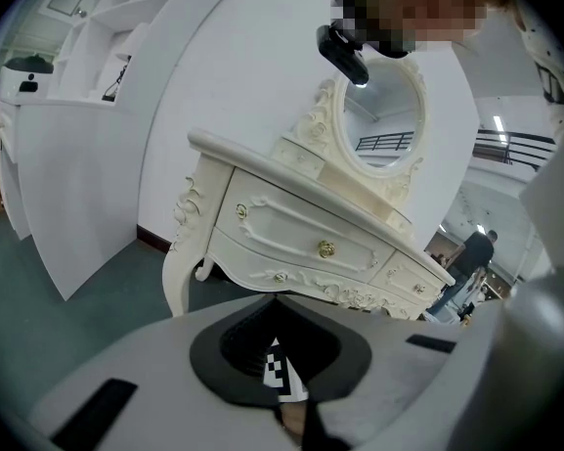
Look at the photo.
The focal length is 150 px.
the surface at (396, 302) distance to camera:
38.5 cm.
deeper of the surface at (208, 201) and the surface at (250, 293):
The surface at (250, 293).
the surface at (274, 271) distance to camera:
28.0 cm.
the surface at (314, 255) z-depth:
27.6 cm.
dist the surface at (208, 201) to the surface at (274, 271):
17.8 cm.
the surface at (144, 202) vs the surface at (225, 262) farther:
The surface at (144, 202).
